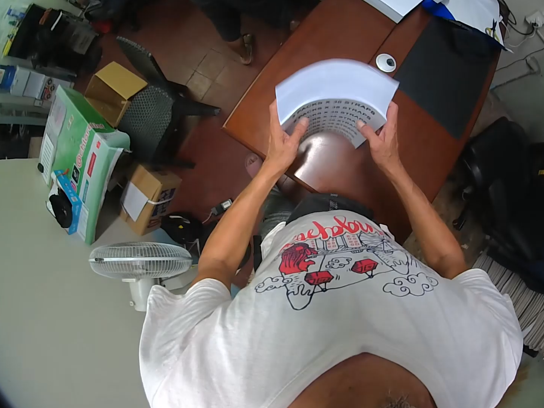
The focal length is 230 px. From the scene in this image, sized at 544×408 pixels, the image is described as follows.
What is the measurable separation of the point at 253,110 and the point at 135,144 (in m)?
0.874

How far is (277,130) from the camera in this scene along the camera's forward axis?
0.420 m

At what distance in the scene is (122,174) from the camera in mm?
1293

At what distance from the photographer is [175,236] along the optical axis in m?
1.497

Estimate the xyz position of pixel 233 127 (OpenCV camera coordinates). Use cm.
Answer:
(-12.1, -23.1, 67.9)

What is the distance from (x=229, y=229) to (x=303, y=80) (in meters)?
0.291

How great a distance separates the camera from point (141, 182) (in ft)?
4.365

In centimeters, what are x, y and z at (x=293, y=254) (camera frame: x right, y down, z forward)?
(3.0, 7.3, 32.6)

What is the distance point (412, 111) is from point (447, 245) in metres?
0.446

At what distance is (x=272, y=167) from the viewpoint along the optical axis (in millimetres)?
440

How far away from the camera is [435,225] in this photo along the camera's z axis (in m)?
0.370

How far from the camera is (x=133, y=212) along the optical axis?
140.0 cm

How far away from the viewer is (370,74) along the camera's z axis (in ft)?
0.959

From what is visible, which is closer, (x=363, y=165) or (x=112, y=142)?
(x=363, y=165)

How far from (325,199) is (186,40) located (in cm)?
164.5

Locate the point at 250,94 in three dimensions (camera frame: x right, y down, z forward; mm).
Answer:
(-73, -339, 667)

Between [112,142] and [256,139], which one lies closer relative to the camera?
[256,139]

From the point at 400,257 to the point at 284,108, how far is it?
11.62 inches

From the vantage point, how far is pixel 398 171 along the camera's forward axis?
0.402 metres

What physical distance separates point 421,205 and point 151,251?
97.1 centimetres
